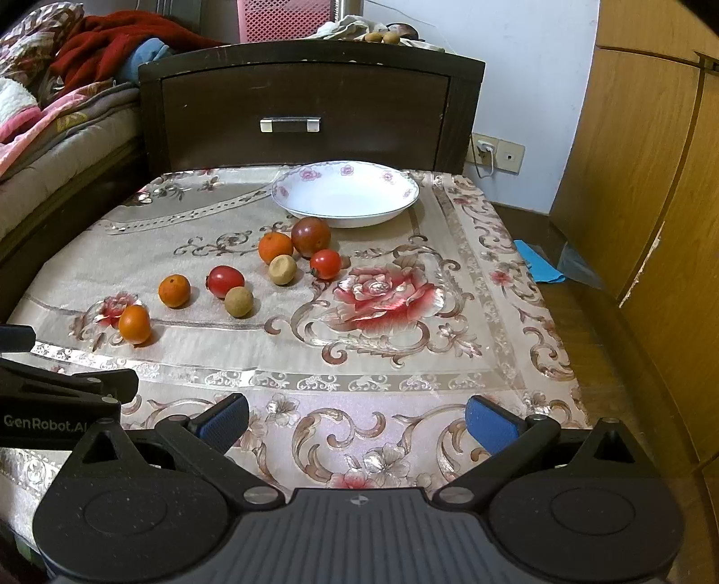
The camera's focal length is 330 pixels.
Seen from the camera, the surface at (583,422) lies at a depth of 20.6 cm.
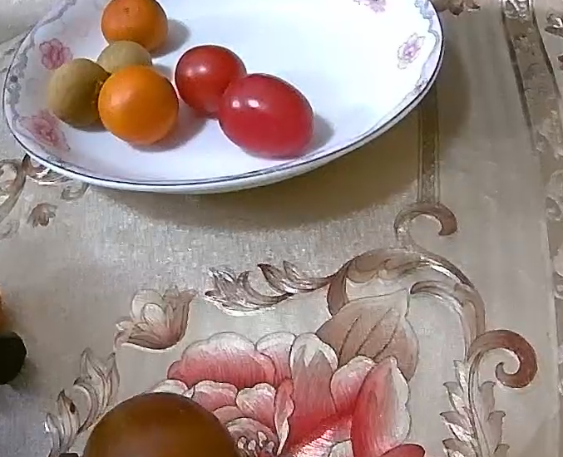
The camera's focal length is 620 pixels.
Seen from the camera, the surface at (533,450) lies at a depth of 16.2 cm.
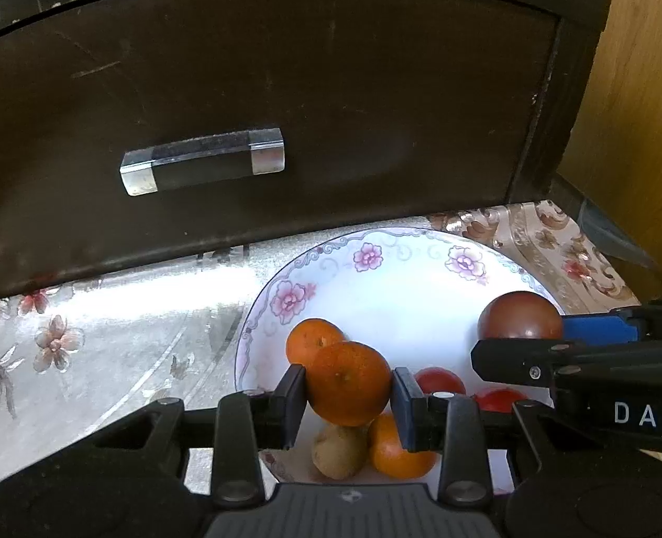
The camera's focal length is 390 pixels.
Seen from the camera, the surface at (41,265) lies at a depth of 21.8 cm.
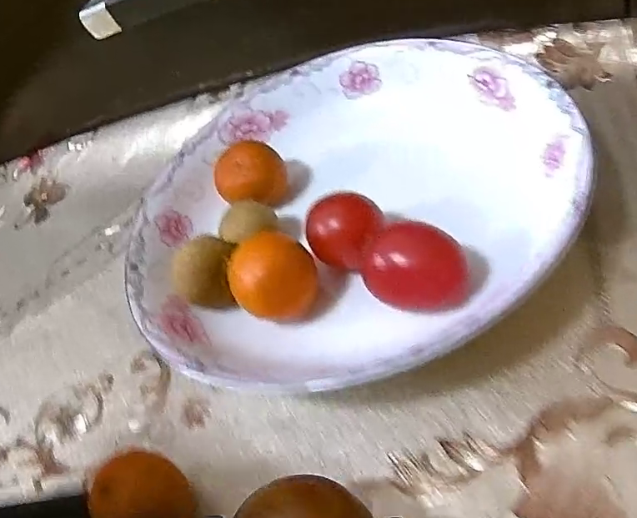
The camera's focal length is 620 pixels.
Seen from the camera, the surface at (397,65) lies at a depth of 28.0 cm.
